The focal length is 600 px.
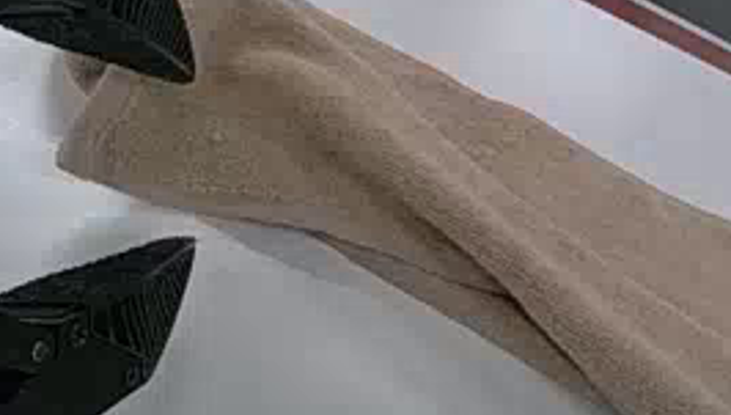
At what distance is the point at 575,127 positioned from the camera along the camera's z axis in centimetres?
36.9

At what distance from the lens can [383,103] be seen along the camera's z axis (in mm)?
277

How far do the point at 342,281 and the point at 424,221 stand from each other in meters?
0.05

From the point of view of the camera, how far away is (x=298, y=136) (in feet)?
0.85

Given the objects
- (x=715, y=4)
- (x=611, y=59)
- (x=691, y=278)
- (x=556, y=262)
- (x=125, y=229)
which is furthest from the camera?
(x=715, y=4)

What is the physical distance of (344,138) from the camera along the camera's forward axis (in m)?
0.26

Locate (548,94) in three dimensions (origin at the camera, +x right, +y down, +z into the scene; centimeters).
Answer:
(12.1, -7.4, 38.1)

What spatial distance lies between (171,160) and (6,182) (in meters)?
0.06

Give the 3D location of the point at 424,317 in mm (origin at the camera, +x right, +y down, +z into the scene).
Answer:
(24, 44, 244)

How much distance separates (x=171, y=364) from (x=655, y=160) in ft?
1.05

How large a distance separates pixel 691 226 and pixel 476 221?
0.16 meters

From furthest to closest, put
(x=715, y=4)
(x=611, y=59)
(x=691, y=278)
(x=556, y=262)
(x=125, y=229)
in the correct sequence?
1. (x=715, y=4)
2. (x=611, y=59)
3. (x=691, y=278)
4. (x=556, y=262)
5. (x=125, y=229)

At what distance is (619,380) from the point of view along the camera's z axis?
24.0cm

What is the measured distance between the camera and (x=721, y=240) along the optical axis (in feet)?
1.10

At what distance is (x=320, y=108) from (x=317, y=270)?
70mm

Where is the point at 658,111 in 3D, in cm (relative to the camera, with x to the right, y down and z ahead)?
(21.6, -7.1, 42.1)

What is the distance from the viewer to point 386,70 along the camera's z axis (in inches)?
12.65

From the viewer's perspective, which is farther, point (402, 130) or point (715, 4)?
point (715, 4)

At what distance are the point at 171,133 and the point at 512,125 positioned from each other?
18.0cm

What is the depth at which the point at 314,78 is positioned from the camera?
261 millimetres

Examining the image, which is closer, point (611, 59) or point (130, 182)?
point (130, 182)

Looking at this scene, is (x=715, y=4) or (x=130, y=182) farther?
(x=715, y=4)

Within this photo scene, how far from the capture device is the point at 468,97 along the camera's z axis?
32.7 cm
